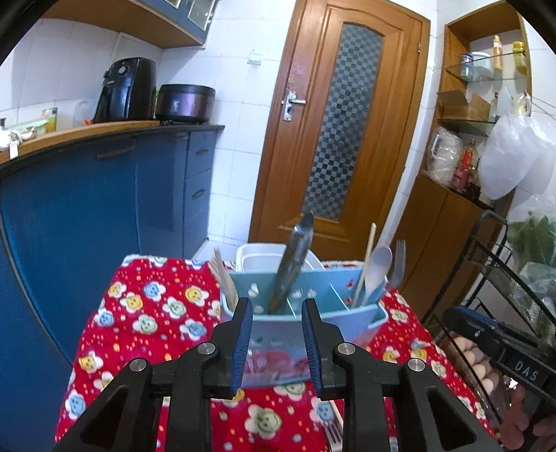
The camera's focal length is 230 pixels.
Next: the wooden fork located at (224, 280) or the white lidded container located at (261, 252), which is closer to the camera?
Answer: wooden fork
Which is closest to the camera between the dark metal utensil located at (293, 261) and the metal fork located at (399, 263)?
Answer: dark metal utensil
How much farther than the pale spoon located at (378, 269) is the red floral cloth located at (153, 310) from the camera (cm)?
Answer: 4.3
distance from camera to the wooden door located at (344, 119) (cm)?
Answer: 120.6
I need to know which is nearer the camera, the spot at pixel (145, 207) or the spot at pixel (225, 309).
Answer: spot at pixel (225, 309)
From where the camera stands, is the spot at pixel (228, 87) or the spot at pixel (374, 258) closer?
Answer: spot at pixel (374, 258)
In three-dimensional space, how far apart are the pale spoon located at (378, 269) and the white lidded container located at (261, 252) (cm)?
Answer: 19.2
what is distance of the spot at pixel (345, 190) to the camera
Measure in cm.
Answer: 137.9
